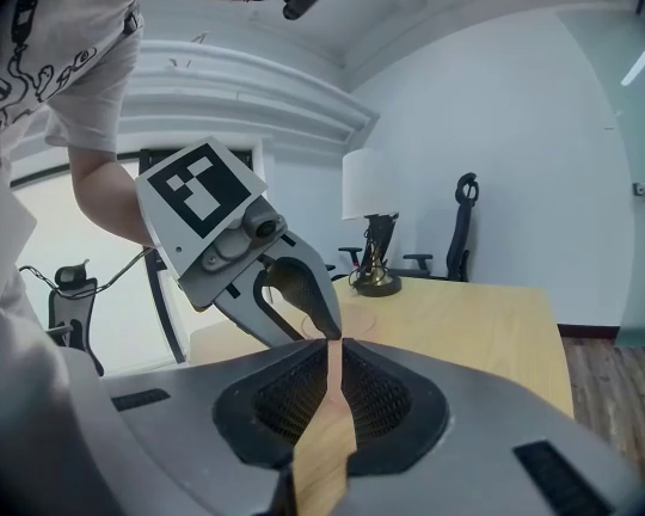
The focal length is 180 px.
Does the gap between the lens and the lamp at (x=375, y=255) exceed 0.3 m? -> Yes.
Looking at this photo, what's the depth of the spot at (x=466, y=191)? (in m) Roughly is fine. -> Around 0.89 m.
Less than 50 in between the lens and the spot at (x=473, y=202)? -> Yes.
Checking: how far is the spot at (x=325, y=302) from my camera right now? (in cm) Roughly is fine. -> 16 cm or so.
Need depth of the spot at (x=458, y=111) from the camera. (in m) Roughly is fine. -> Approximately 0.91 m.
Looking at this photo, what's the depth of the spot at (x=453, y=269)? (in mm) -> 859 mm.
